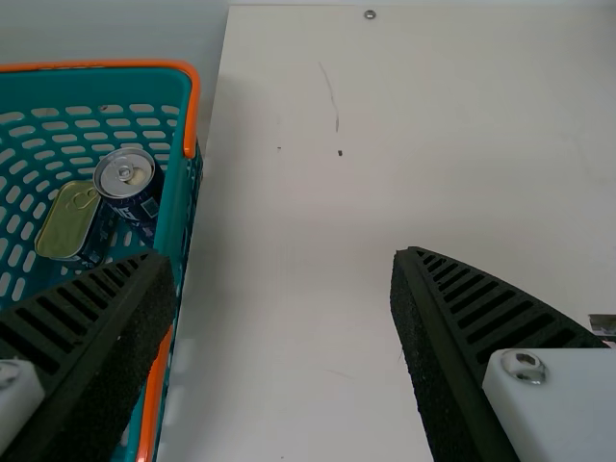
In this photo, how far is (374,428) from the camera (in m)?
0.254

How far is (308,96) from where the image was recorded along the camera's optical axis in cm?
39.0

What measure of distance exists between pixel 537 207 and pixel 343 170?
175mm

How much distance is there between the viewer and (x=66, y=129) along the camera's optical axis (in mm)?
415

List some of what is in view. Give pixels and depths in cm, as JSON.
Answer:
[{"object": "can", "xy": [124, 174], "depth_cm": 33.5}, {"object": "basket", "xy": [96, 91], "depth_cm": 37.7}]

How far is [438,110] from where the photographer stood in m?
0.380

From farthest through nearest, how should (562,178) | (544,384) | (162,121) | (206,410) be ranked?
(162,121) → (562,178) → (206,410) → (544,384)

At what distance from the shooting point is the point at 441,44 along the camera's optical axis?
0.423 metres

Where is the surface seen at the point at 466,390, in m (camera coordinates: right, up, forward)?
(0.030, -0.031, 0.069)

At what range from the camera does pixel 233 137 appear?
1.207ft

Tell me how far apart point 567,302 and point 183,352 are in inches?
11.73

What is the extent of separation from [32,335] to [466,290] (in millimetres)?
98

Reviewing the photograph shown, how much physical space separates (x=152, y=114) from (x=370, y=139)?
0.231m

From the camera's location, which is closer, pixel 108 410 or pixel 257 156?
pixel 108 410

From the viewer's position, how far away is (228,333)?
0.283m

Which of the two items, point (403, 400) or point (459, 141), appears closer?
point (403, 400)

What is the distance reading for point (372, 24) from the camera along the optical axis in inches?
17.29

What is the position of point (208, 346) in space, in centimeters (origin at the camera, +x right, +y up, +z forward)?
(-7.4, -9.1, 27.9)
